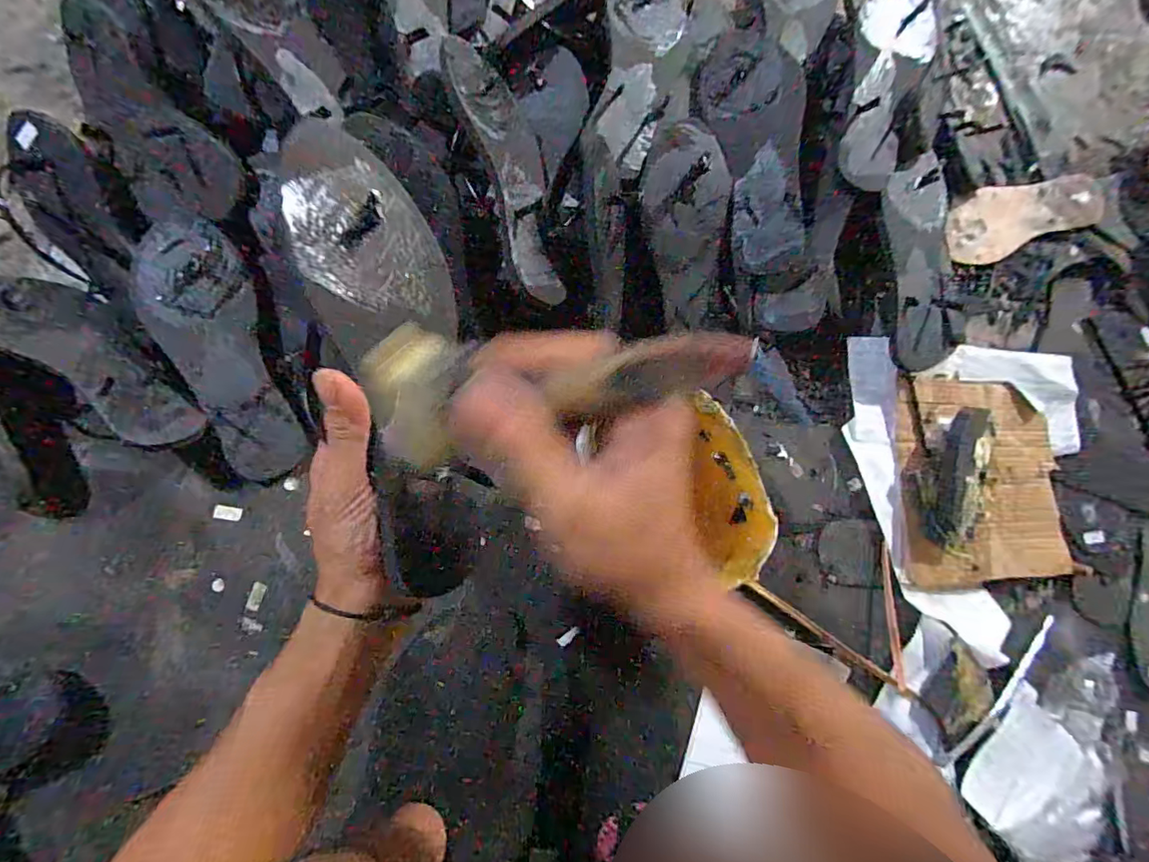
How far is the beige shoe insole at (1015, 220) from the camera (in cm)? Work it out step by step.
Edges: (946, 242), (1101, 184)
Physical size ≈ 20.6 cm
Size in pixels = √((1101 − 946)² + (242 − 184)²) = 165 px
Focal length ≈ 520 px
Distance = focal length × physical size ÷ size in pixels = 520 × 20.6 ÷ 165 = 64.9 cm
